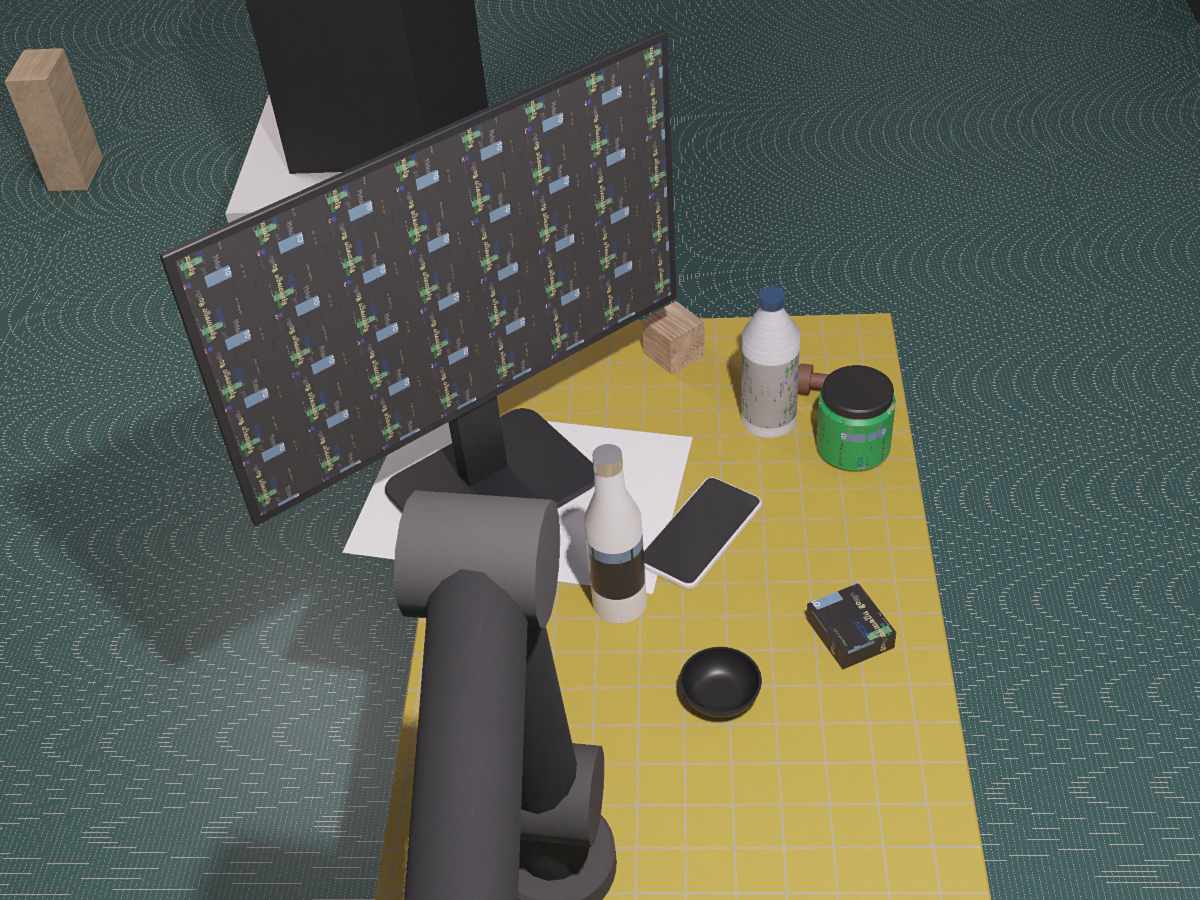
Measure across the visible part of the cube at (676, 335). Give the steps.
True size ≈ 8.9 cm
Opposite edges: (644, 353), (703, 321)
Apparent size = √((703 − 644)² + (353 − 321)²) = 67 px
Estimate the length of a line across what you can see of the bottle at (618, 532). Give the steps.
True size ≈ 5.9 cm
Opposite edges: (585, 535), (642, 531)
Apparent size = √((642 − 585)² + (535 − 531)²) = 57 px
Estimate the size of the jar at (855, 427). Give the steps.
True size ≈ 12.3 cm
Opposite edges: (853, 469), (859, 365)
Apparent size = √((859 − 853)² + (469 − 365)²) = 104 px
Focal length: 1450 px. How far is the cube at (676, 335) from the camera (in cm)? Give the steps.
Distance from the camera = focal length × true size / apparent size = 1450 × 8.9 / 67 = 192.6 cm
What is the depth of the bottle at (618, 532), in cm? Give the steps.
Distance from the camera = focal length × true size / apparent size = 1450 × 5.9 / 57 = 150.1 cm
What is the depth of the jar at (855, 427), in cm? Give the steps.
Distance from the camera = focal length × true size / apparent size = 1450 × 12.3 / 104 = 171.5 cm
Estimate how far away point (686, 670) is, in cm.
149.9
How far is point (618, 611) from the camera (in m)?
1.563
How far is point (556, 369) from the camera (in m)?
1.880
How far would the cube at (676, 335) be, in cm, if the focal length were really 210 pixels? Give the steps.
Distance from the camera = focal length × true size / apparent size = 210 × 8.9 / 67 = 27.9 cm
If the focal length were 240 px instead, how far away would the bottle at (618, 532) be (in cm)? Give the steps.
Distance from the camera = focal length × true size / apparent size = 240 × 5.9 / 57 = 24.8 cm
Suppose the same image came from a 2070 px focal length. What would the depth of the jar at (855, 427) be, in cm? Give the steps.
Distance from the camera = focal length × true size / apparent size = 2070 × 12.3 / 104 = 244.8 cm
